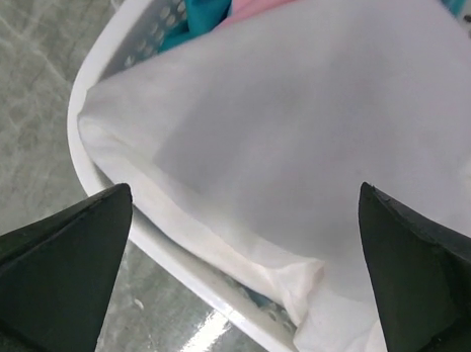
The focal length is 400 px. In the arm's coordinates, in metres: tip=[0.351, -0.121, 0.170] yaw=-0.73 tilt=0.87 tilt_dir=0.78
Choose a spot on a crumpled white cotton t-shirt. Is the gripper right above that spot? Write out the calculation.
Crumpled white cotton t-shirt: at (310, 108)
Going straight down, the gripper lands at: (241, 186)
Offset right in the image ≈ 0.031 m
Offset up in the image ≈ 0.036 m
Image right, in the arm's axes = (cos(yaw), sin(yaw)) = (cos(-0.73), sin(-0.73)) = (0.745, -0.667)
Image up, in the arm's axes = (-sin(yaw), cos(yaw)) = (0.667, 0.745)
Move = offset right * image right + offset up * image up = 0.031 * (0.745, -0.667) + 0.036 * (0.667, 0.745) = (0.047, 0.006) m
Goal = tip + move = (0.351, -0.121) + (0.047, 0.006) = (0.398, -0.115) m
Distance to move = sqrt(0.047^2 + 0.006^2) = 0.047 m
Lined up (within 0.02 m)? 0.047 >= 0.02, so no
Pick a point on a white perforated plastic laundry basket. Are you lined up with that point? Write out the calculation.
White perforated plastic laundry basket: at (139, 6)
Going straight down, the gripper lands at: (241, 186)
Offset right in the image ≈ -0.052 m
Offset up in the image ≈ 0.090 m
Image right, in the arm's axes = (cos(yaw), sin(yaw)) = (cos(-0.73), sin(-0.73)) = (0.745, -0.667)
Image up, in the arm's axes = (-sin(yaw), cos(yaw)) = (0.667, 0.745)
Move = offset right * image right + offset up * image up = -0.052 * (0.745, -0.667) + 0.090 * (0.667, 0.745) = (0.021, 0.102) m
Goal = tip + move = (0.351, -0.121) + (0.021, 0.102) = (0.372, -0.019) m
Distance to move = sqrt(0.021^2 + 0.102^2) = 0.104 m
Lined up (within 0.02 m)? 0.104 >= 0.02, so no
